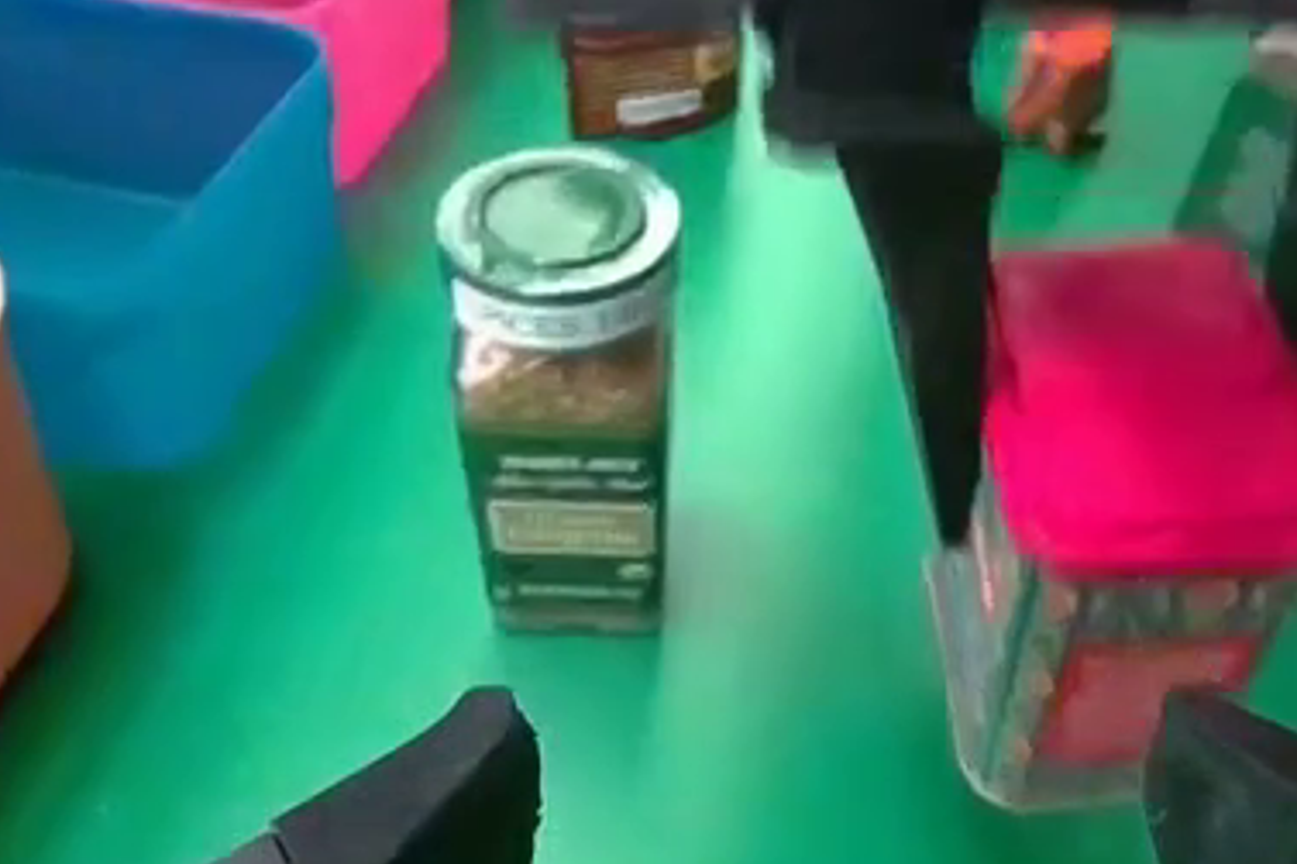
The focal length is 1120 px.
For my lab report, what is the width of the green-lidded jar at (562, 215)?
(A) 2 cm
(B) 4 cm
(B) 4 cm
